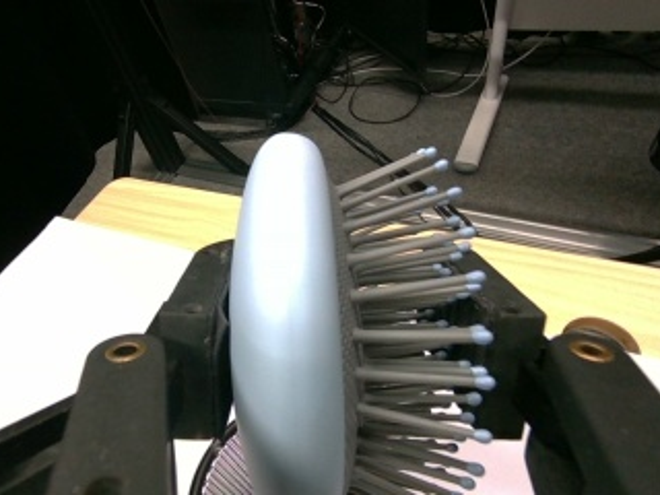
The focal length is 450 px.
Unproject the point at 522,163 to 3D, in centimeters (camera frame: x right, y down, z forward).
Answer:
(56.9, -24.9, 138.0)

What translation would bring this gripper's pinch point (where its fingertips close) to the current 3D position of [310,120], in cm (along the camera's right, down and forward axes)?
(-7.6, -48.1, 156.3)

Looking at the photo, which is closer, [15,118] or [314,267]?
[314,267]

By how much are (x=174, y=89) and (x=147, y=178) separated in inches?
13.55

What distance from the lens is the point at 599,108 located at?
1.491 m

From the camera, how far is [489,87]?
1515mm

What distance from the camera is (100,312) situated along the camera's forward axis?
0.395 metres

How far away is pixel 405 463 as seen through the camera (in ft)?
0.284

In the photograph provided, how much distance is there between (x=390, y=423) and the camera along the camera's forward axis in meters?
0.086

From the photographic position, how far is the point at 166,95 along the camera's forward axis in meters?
1.450

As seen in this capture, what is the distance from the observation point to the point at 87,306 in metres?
0.402

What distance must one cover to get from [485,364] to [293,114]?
1.613 meters

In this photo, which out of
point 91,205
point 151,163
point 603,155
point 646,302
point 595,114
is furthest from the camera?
point 151,163

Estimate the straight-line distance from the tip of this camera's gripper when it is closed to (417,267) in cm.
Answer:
2.6

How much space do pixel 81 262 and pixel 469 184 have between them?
3.769ft

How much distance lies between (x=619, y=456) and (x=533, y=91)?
5.812 feet

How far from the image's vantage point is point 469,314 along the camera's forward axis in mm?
87

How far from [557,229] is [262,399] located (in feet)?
4.252

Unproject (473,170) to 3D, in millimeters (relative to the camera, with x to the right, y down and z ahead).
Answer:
(424, -231, 1377)

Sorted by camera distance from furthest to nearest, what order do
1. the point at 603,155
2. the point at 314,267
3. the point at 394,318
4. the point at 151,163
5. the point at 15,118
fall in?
the point at 151,163 > the point at 603,155 > the point at 15,118 > the point at 394,318 > the point at 314,267

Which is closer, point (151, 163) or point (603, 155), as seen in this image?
point (603, 155)

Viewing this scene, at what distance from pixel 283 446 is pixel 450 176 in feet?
4.573

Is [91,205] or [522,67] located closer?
[91,205]

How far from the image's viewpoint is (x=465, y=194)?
1.331 metres

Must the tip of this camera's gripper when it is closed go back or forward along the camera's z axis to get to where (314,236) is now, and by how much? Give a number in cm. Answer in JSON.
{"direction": "back", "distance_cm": 3.7}

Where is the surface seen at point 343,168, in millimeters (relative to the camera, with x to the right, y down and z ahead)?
(40, -261, 1483)

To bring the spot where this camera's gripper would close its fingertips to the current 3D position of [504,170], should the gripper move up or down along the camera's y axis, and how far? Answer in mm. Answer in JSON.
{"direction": "up", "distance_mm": 236}
